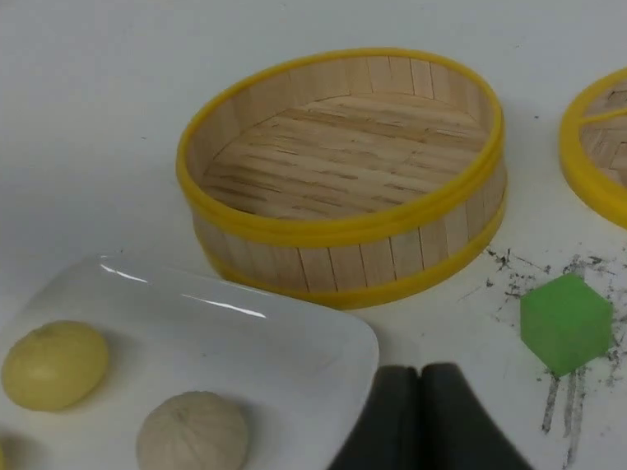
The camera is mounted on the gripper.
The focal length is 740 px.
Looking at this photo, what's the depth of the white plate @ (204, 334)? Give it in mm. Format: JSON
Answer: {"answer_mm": 443}
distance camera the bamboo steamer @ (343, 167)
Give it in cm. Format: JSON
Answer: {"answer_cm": 52.2}
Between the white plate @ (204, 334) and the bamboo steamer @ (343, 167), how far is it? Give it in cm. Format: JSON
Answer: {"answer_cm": 15.3}
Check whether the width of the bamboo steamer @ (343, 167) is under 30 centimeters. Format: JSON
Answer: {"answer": true}
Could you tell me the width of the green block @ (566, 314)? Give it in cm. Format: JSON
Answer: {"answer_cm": 4.9}
